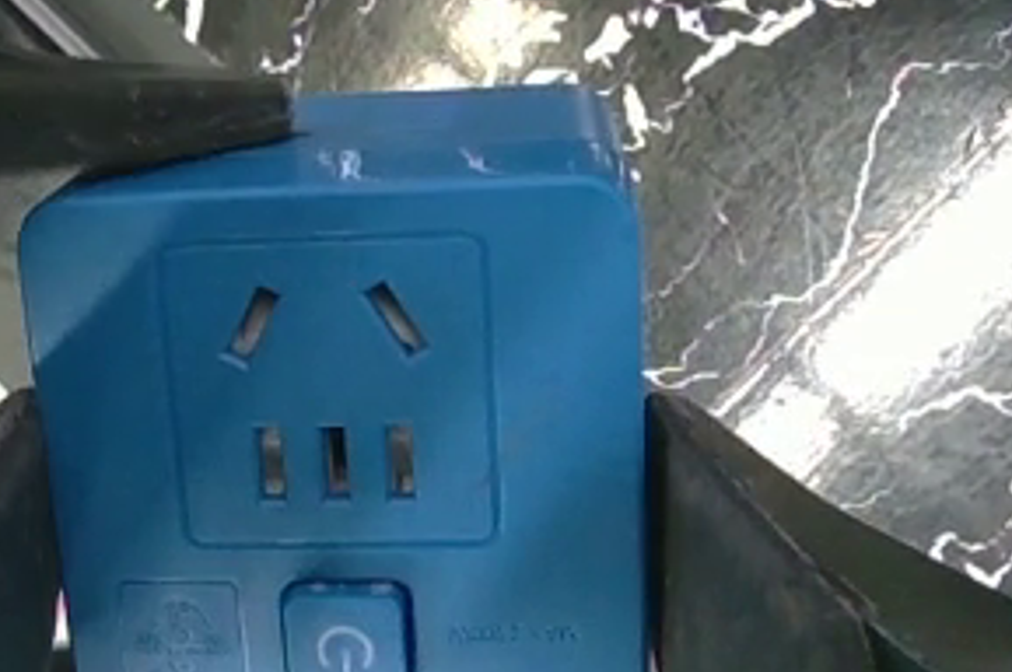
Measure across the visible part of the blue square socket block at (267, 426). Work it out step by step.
Real size: about 5.6 cm
Endpoints: (46, 435), (640, 413)
Size in the image = sqrt((640 - 46)^2 + (435 - 413)^2) = 594 px
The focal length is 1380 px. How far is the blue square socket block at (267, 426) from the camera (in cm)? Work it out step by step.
Depth = focal length * real size / size in the image = 1380 * 5.6 / 594 = 13.0 cm
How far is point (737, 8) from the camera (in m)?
0.34
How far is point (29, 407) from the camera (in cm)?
13.6
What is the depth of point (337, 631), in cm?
13.0
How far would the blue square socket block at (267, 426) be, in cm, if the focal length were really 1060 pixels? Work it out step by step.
Depth = focal length * real size / size in the image = 1060 * 5.6 / 594 = 10.0 cm
